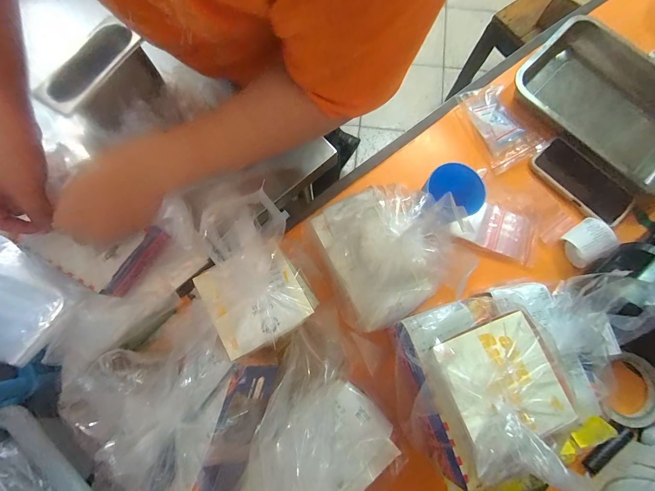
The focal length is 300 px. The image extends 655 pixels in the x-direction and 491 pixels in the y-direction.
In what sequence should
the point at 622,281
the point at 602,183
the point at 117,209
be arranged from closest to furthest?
the point at 622,281 < the point at 117,209 < the point at 602,183

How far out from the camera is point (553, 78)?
546 mm

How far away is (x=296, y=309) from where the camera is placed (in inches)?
14.14

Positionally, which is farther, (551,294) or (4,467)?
(551,294)

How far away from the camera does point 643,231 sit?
1.599 feet

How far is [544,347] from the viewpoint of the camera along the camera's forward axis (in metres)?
0.305

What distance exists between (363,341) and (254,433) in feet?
0.582

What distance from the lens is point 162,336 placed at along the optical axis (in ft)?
1.419

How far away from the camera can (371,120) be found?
145.3 cm

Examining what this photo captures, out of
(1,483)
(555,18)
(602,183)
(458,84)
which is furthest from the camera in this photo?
(458,84)

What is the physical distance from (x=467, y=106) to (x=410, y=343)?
417 millimetres

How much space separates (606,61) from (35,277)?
3.236 feet

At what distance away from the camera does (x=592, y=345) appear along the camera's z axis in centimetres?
37.7

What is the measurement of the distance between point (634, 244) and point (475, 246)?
224 mm

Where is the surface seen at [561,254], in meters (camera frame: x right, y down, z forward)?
(0.377, 0.015, 0.481)

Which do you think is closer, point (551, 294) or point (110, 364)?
point (110, 364)

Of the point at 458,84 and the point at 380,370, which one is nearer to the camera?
the point at 380,370

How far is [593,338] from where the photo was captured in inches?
14.79

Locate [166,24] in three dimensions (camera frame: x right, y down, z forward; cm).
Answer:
(-16.6, -22.7, 30.7)

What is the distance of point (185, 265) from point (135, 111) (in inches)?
10.13

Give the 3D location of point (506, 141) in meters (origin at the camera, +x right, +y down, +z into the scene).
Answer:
(0.301, -0.175, 0.502)

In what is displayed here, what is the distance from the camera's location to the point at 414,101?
145.1 cm

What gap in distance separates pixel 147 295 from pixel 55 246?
124 mm
